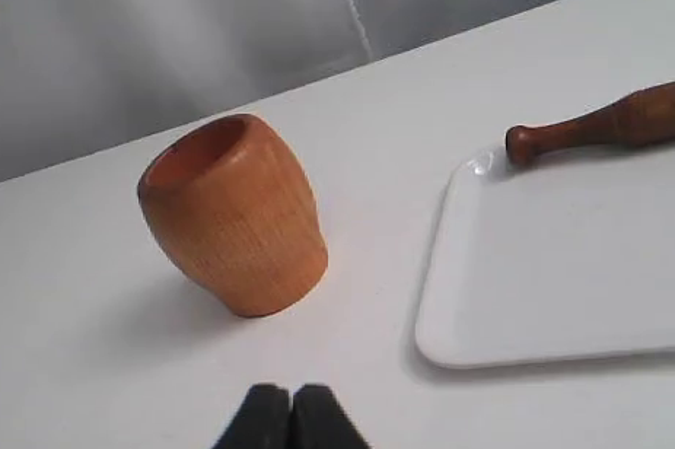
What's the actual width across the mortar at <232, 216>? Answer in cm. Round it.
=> 10 centimeters
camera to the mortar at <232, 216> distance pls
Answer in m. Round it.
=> 0.41 meters
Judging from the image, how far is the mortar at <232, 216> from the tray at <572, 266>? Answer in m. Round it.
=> 0.19 meters
